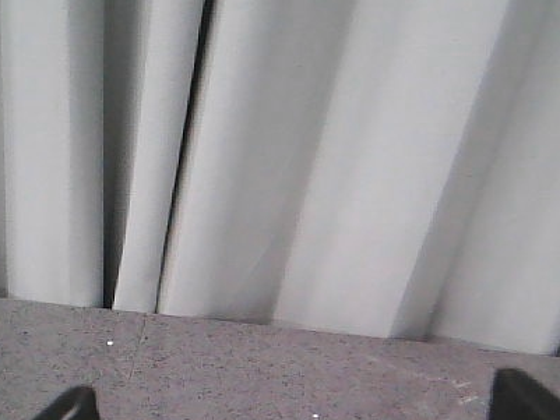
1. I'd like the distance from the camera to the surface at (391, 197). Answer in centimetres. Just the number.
62
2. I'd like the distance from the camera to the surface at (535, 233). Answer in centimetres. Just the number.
65
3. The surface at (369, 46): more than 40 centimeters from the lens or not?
Yes
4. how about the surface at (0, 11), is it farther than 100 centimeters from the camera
No
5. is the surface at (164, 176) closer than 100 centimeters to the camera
Yes
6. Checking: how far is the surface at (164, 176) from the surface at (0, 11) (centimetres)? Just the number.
18
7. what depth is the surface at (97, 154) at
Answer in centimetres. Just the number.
59
